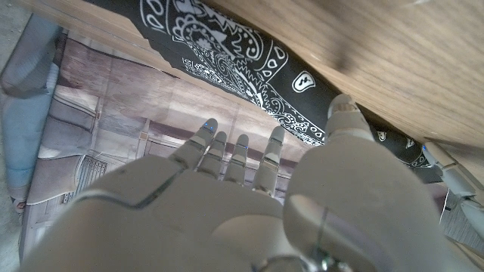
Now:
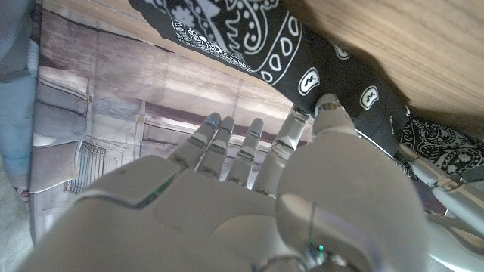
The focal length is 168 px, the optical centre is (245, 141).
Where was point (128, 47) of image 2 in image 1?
[138, 72]
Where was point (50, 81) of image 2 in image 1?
[63, 98]
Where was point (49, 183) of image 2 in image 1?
[47, 196]
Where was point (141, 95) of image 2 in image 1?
[146, 114]
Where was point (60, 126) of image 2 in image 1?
[66, 140]
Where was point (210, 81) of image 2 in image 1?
[211, 104]
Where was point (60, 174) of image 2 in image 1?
[59, 186]
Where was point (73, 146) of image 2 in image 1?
[76, 160]
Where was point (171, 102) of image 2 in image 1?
[173, 121]
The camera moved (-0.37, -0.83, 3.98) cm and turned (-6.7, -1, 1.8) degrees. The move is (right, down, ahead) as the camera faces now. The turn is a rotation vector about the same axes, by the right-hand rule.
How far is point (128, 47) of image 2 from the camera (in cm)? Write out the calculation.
Match in image 1: (138, 72)
Lens distortion: small, but non-square pixels can throw off triangulation
Estimated depth ≈ 53.5 cm
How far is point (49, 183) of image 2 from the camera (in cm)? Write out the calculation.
Match in image 1: (47, 196)
Lens distortion: small, but non-square pixels can throw off triangulation
Estimated depth ≈ 58.1 cm
